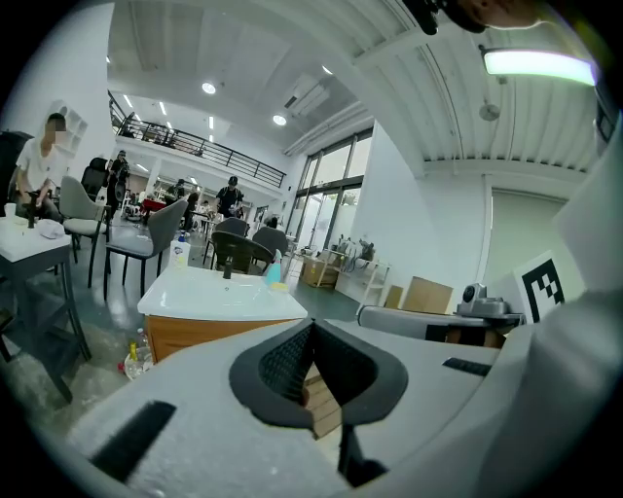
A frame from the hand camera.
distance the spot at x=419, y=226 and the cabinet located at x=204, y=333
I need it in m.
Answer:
2.66 m.
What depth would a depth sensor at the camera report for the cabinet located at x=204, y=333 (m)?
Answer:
0.37 m.
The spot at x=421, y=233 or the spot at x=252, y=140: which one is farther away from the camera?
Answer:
The spot at x=252, y=140.
